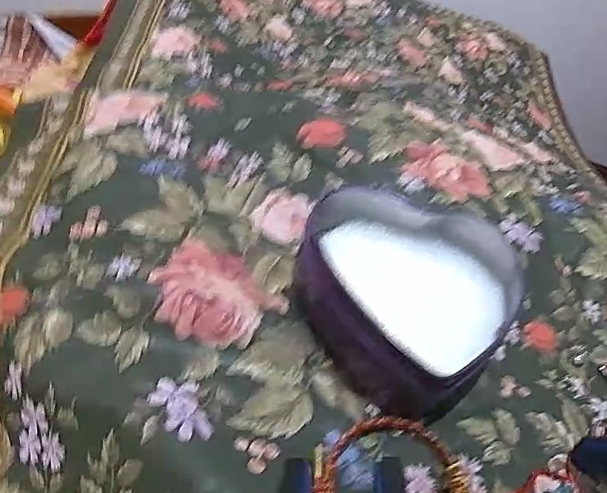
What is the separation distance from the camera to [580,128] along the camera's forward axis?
182.1 centimetres

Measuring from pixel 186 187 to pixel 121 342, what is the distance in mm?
100

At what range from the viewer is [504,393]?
0.658ft

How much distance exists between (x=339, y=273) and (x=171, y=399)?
83 mm

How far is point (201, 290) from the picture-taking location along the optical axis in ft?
0.66

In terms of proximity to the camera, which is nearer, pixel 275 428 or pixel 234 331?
pixel 275 428

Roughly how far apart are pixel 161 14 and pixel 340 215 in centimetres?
44.2

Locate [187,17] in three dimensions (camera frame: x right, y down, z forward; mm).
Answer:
(-136, -271, 523)

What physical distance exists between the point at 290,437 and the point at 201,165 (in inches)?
6.52

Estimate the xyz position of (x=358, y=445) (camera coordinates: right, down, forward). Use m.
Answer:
(0.020, 0.073, 0.171)

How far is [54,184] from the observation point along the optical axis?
242 millimetres

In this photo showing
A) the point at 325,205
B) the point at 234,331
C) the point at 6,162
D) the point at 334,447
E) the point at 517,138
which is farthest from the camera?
the point at 517,138

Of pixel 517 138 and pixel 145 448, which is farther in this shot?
pixel 517 138

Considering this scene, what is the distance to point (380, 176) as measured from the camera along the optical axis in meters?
0.27

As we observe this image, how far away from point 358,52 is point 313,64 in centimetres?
6.8

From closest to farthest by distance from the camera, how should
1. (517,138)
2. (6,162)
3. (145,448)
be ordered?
(145,448) < (6,162) < (517,138)

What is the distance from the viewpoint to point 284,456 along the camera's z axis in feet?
0.52

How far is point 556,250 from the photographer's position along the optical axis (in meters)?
0.28

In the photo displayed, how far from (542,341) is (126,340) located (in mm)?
206

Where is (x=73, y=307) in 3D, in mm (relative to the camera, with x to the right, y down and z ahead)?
(-93, 21, 185)

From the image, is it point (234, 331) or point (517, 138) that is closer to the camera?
point (234, 331)

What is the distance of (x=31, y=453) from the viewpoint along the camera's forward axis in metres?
0.15

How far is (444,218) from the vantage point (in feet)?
0.76
